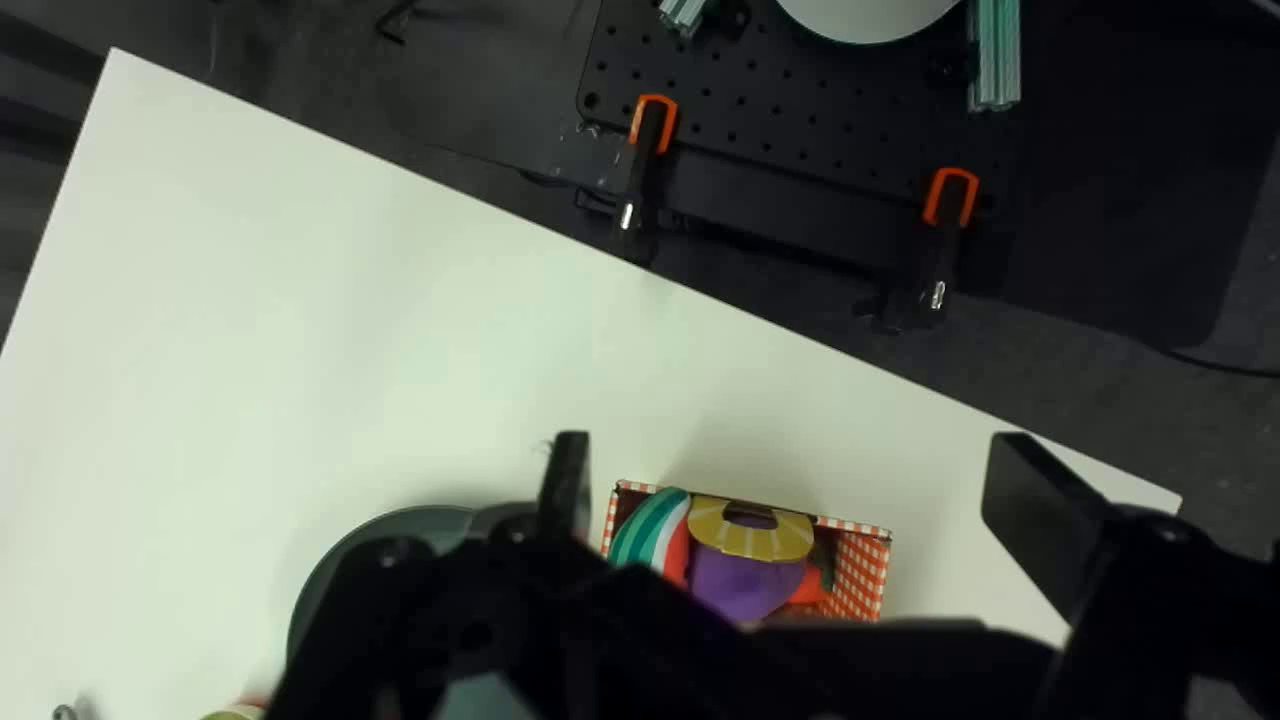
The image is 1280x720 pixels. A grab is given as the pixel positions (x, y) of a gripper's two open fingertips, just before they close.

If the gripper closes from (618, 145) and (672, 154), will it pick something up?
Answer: Yes

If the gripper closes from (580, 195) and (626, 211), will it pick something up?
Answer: No

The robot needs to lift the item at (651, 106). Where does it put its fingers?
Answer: [[620, 164], [667, 177]]

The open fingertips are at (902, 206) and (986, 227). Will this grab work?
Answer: Yes

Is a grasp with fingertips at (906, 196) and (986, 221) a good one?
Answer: Yes

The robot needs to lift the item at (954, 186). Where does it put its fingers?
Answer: [[905, 243], [964, 259]]

